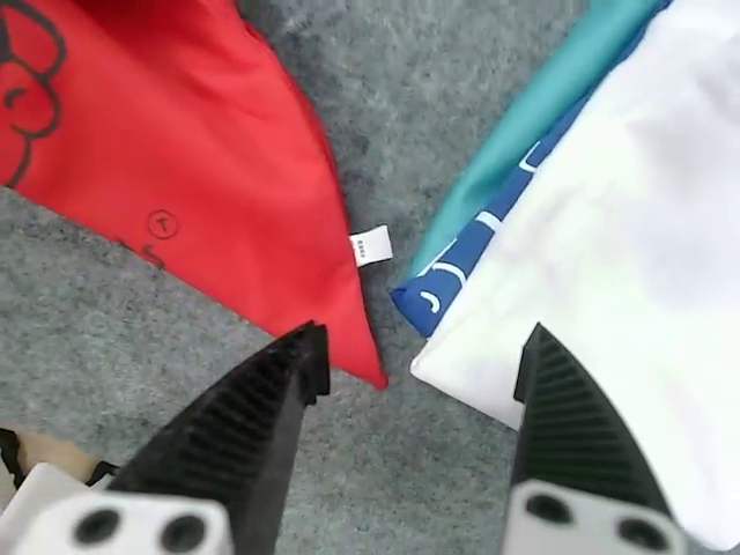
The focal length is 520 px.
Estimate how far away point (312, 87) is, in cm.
20.1
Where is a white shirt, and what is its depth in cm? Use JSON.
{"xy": [624, 208], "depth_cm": 18.8}
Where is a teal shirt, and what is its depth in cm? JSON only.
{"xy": [520, 128], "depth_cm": 20.4}
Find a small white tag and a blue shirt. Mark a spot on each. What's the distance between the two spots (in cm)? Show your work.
Small white tag: pixel (370, 245), depth ~ 22.2 cm
Blue shirt: pixel (463, 260), depth ~ 20.3 cm
Gap across the image ~ 3.6 cm
Depth gap = 22.2 - 20.3 = 1.9 cm
Total distance = sqrt(gap across the image**2 + depth gap**2) = sqrt(3.6**2 + 1.9**2) = 4.1 cm
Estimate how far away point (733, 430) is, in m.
0.20
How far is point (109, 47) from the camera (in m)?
0.18
